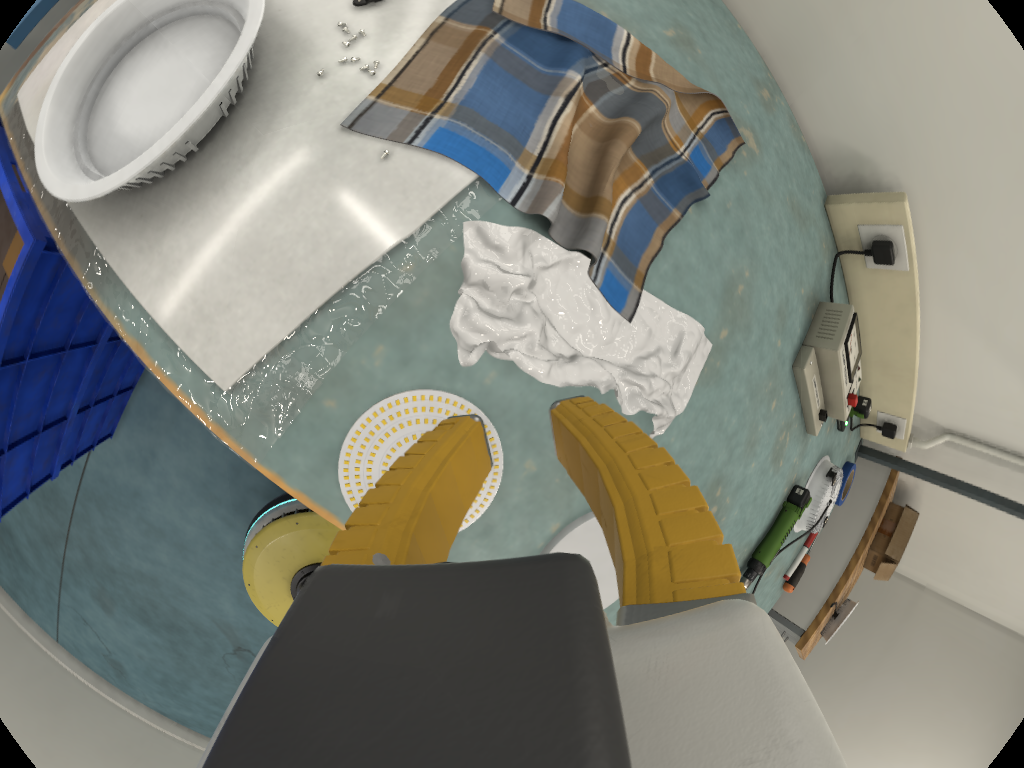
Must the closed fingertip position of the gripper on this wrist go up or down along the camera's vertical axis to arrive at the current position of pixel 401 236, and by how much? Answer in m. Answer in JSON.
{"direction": "up", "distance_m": 0.107}

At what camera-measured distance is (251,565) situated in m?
0.622

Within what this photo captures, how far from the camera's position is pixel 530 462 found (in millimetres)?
256

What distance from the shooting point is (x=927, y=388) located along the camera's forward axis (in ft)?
1.446

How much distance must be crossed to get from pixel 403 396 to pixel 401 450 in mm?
34

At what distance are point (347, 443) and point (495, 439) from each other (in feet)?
0.311

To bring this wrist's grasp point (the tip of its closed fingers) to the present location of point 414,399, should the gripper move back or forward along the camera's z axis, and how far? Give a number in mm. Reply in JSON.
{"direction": "forward", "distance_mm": 46}

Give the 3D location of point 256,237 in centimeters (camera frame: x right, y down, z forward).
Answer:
(-14.0, -8.0, 15.6)

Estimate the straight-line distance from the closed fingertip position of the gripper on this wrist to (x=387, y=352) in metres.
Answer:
0.094

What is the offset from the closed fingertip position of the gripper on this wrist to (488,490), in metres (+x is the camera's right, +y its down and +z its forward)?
(-0.020, 0.049, 0.079)

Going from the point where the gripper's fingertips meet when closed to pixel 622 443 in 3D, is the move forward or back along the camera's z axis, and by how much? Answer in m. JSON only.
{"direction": "back", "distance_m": 0.055}

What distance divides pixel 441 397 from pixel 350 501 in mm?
90

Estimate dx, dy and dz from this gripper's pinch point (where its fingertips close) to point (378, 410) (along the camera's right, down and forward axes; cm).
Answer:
(-8.2, -0.9, 4.0)

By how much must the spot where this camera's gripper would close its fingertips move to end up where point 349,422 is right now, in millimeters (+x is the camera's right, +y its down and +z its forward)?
(-100, -2, 35)

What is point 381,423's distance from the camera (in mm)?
209

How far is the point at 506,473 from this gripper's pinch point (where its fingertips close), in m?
0.091

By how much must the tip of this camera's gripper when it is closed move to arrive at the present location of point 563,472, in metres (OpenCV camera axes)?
(0.035, 0.042, 0.102)

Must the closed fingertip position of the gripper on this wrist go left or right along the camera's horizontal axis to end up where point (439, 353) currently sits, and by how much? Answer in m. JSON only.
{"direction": "left", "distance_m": 0.047}

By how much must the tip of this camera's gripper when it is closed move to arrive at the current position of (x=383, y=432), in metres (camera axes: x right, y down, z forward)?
(-0.081, 0.004, 0.043)

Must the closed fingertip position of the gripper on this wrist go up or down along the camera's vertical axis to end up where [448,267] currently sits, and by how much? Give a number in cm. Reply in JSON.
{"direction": "up", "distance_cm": 9.3}
